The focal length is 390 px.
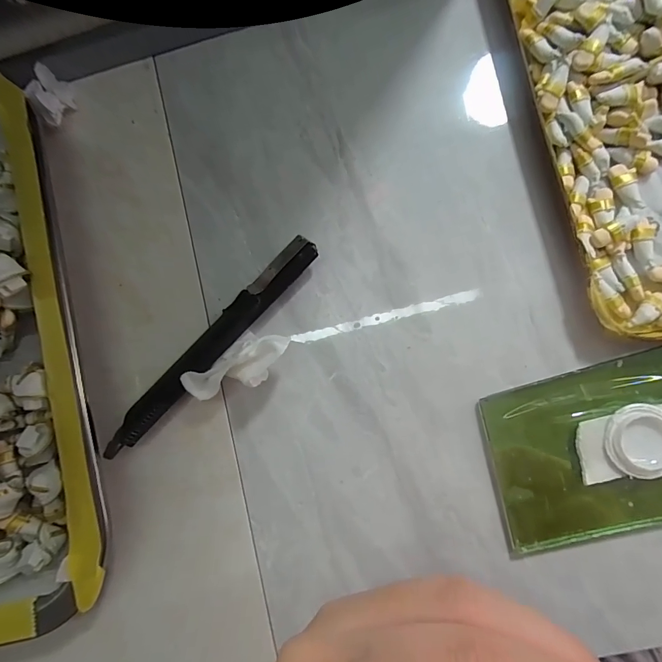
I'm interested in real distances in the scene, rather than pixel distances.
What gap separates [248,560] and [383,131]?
211 mm

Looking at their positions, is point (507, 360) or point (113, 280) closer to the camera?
point (507, 360)

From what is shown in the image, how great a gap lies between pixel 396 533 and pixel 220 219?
16.9 cm

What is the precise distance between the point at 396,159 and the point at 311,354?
102 mm

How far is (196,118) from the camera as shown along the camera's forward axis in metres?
0.198

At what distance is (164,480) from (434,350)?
139 mm

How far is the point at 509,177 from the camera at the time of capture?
0.180m

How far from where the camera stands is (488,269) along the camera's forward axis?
0.176 metres

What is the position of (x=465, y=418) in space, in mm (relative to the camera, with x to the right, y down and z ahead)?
(60, 39, 171)

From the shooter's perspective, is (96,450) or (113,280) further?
(113,280)

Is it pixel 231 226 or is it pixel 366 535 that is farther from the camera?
pixel 231 226

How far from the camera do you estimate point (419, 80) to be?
19.0cm

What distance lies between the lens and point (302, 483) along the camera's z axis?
174 mm

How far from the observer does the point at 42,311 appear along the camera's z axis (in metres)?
0.173

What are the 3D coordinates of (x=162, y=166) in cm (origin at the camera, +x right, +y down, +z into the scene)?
(-8.6, -8.4, 19.7)

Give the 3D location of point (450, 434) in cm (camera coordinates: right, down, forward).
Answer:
(5.3, 4.6, 17.1)

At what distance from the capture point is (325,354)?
18.0 cm

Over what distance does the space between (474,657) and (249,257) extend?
0.541 ft

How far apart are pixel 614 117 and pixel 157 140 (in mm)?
214

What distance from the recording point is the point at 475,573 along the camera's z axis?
0.164 m

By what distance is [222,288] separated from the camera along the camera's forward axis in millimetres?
189
